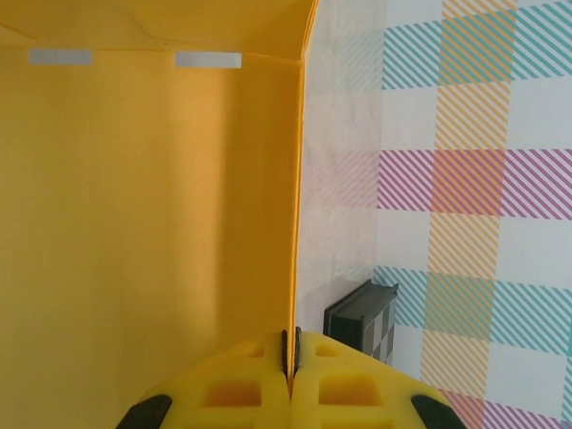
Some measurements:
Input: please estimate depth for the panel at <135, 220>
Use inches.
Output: Around 4.8 in.
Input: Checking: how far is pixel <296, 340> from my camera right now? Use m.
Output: The depth is 0.083 m.
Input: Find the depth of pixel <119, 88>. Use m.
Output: 0.115 m.
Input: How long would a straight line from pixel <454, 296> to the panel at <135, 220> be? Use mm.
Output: Roughly 518 mm.
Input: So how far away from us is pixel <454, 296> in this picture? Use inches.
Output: Looks like 21.1 in.
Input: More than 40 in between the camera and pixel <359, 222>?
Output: no
